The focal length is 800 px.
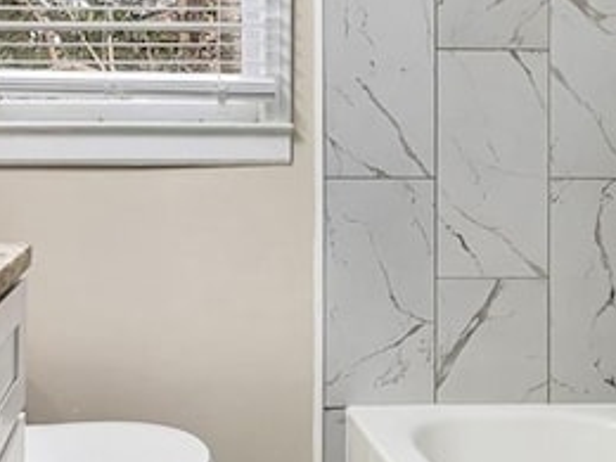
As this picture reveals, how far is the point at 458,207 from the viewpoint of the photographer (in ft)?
6.87

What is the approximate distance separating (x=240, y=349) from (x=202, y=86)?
0.66m

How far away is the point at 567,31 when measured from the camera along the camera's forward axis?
211 centimetres

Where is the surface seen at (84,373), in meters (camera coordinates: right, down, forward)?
(-0.56, 0.35, 1.95)

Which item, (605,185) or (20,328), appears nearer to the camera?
(20,328)

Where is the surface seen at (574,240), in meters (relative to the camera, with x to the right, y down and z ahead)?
(0.65, 0.01, 2.17)

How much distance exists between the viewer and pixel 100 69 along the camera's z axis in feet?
6.23

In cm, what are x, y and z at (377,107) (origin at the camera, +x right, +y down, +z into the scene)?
(17, -31, 203)

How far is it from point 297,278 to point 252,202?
0.22m

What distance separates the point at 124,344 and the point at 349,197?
67 cm

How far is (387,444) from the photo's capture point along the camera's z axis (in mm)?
1885

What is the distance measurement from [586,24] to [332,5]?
2.11 ft

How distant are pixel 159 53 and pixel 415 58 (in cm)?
64

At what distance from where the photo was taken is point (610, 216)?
7.17 feet

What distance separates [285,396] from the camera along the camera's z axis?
2076 mm

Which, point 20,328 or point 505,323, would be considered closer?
point 20,328

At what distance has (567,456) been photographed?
2.10 metres

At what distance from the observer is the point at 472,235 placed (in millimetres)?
2112

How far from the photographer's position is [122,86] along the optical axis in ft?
6.22

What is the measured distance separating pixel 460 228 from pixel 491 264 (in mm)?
119
